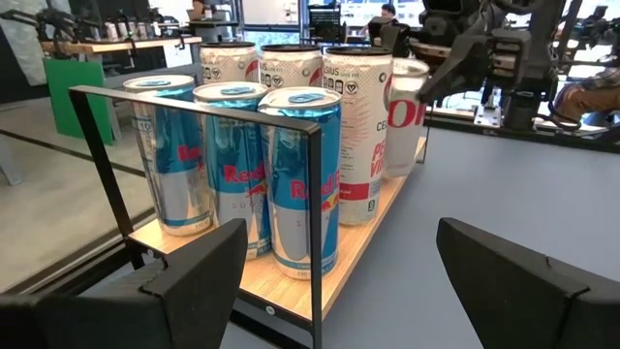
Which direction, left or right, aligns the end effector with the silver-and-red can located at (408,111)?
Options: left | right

right

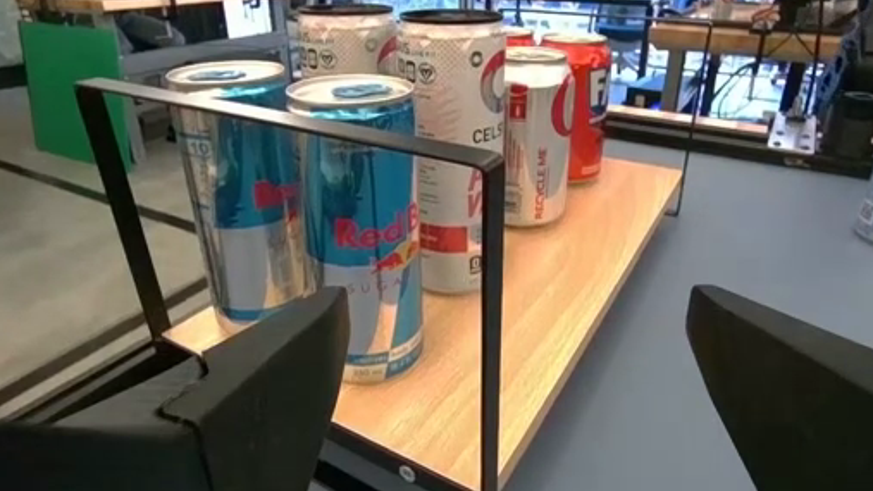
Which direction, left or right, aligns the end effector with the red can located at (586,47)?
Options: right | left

right

